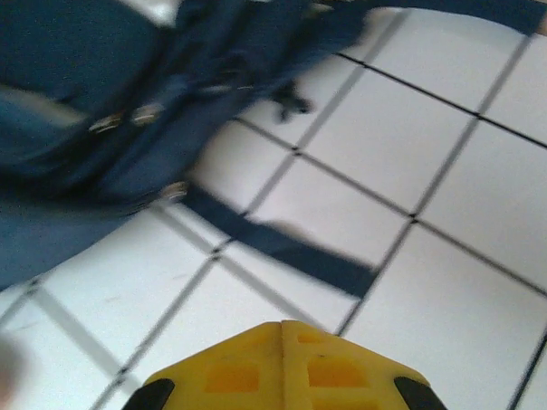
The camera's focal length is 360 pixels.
How far does the camera sit from the strap near (283, 248), in mm? Just the number. Answer: 253
How far does the camera sit from the surface at (155, 214), in mm? Just the number. Answer: 276
How far does the camera sit from the surface at (147, 345), in mm? Just the number. Answer: 240
